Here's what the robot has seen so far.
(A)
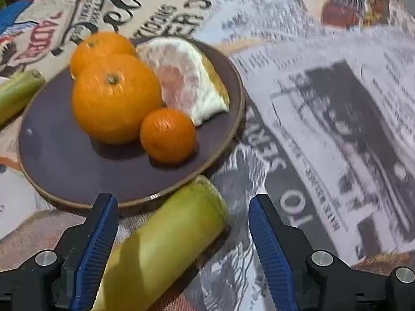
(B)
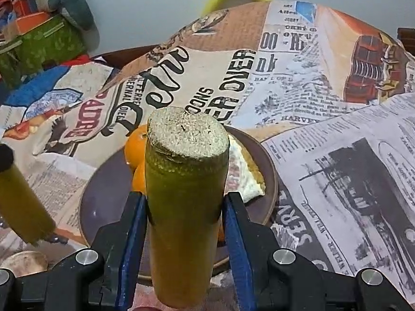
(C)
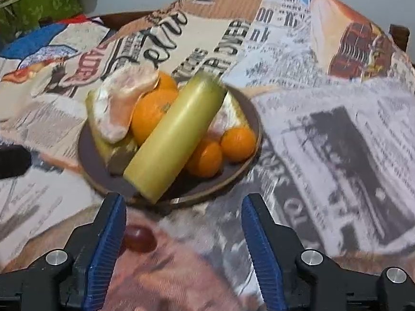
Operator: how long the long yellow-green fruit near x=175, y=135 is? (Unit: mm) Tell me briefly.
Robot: close to 110 mm
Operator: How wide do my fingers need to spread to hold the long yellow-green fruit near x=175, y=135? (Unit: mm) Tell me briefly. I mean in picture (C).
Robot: 36 mm wide.
